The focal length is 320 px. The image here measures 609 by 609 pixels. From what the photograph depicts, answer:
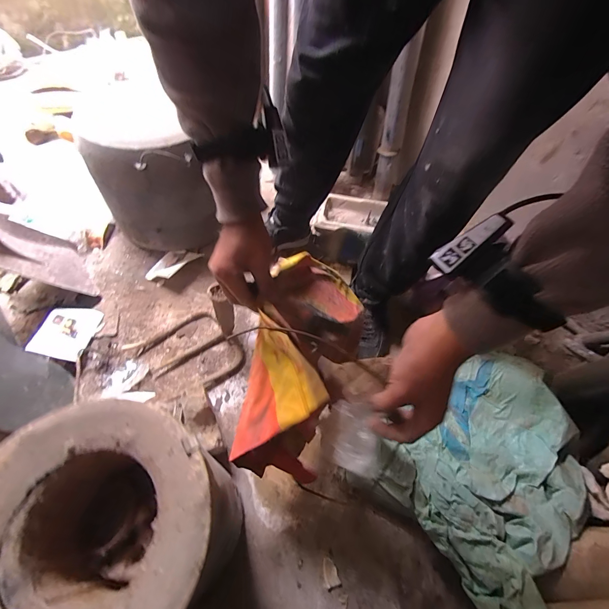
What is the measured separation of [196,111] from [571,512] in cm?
76.0

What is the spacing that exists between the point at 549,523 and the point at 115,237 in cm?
121.6

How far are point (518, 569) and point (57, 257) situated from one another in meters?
1.18

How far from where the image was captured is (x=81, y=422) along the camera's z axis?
324 millimetres

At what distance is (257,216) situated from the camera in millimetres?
391

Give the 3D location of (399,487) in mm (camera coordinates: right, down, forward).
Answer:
(178, 344, 600)

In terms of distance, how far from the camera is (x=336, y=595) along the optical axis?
555 millimetres

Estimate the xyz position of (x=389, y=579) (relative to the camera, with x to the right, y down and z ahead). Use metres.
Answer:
(0.150, 0.486, 0.565)

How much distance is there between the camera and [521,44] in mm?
341

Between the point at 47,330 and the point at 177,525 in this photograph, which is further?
the point at 47,330

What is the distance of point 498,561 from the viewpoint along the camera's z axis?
0.48 metres

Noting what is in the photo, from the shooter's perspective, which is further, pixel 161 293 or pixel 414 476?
pixel 161 293

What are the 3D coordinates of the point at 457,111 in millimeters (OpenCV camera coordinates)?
(192, -241, 400)

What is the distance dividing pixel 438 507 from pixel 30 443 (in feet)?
1.89

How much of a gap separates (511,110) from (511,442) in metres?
0.55

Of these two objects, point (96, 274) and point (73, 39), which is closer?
point (96, 274)

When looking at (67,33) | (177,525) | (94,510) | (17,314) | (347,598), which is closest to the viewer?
(177,525)

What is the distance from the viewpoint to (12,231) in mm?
816

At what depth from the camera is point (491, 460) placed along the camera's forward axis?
0.59 m

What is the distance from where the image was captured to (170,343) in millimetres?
811

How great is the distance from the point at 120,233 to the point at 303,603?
102.6 centimetres

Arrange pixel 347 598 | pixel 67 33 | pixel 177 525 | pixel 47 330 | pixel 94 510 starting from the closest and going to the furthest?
pixel 177 525 < pixel 94 510 < pixel 347 598 < pixel 47 330 < pixel 67 33

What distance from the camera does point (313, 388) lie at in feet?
1.23
